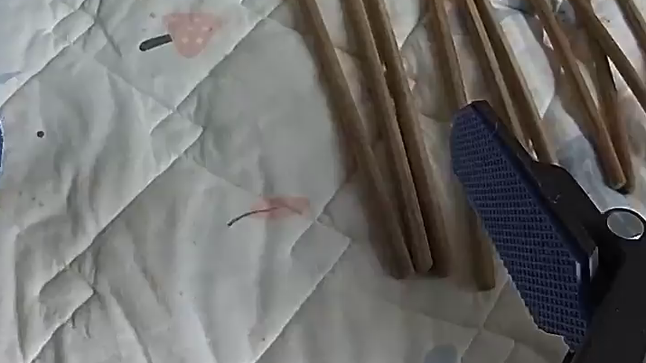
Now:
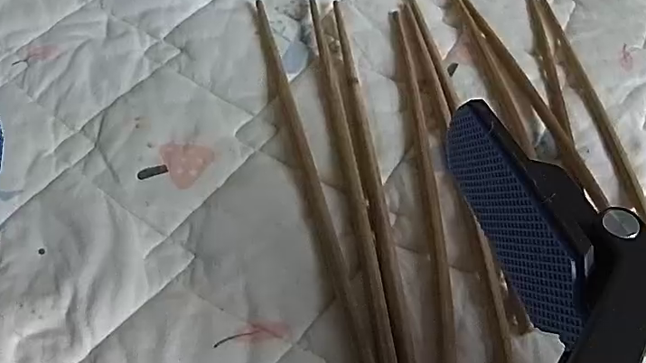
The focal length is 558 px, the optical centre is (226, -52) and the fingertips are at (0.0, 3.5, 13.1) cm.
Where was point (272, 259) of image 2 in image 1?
[287, 129]
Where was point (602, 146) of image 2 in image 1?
[622, 18]
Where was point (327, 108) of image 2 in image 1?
out of view
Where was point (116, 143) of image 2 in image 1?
[116, 16]
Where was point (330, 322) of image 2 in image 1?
[352, 195]
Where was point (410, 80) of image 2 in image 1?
out of view
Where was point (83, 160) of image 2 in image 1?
[83, 36]
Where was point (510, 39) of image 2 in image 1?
out of view
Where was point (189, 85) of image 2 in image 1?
out of view
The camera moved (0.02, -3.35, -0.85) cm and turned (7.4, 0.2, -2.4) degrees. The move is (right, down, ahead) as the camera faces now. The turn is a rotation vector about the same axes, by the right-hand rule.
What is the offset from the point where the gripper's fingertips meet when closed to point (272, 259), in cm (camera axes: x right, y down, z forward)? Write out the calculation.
In image 1: (287, 129)
Lens distortion: too large to triangulate
Estimated depth ≈ 21.2 cm
Right of the camera ≈ 1.9 cm
Down from the camera ≈ 13.4 cm
From the fingertips = (right, down, depth) − fingertips = (1.9, 13.4, 21.2) − (0.0, 3.5, 13.1) = (1.9, 9.9, 8.1) cm
Between the fingers? no
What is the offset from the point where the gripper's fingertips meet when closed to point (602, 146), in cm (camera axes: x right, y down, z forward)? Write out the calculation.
In image 1: (622, 18)
Lens distortion: too large to triangulate
Estimated depth ≈ 24.5 cm
Right of the camera ≈ 21.0 cm
Down from the camera ≈ 11.1 cm
From the fingertips = (right, down, depth) − fingertips = (21.0, 11.1, 24.5) − (0.0, 3.5, 13.1) = (21.0, 7.6, 11.4) cm
Between the fingers? no
